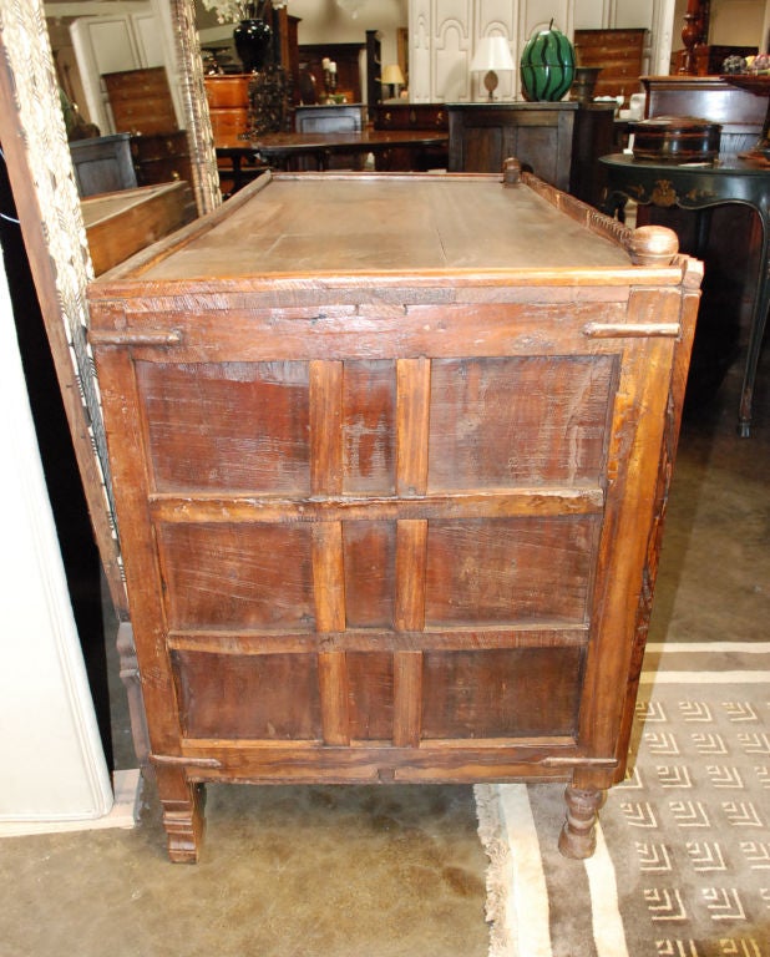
[request] Estimate the distance from the camera to the watermelon-shaped glass object located at (547, 65). Use centimetres.
[reply] approx. 471 centimeters
[request] Taking depth into account, what's the distance between the spot at (496, 299) and the watermelon-shaped glass object located at (547, 65) in centimetres?
[reply] approx. 285 centimeters
[request] Quick one: depth of the spot at (176, 709) in centimetres?
[reply] approx. 244 centimeters
[request] How far does the camera sit from the spot at (734, 661) in centimetres?
[reply] approx. 300 centimeters
[request] Which one is closer to the lens, the spot at (258, 808) or the spot at (496, 299), in this image?
[reply] the spot at (496, 299)
[request] From the spot at (258, 808), how far is the spot at (734, 661) in centimetres?
[reply] approx. 119 centimeters
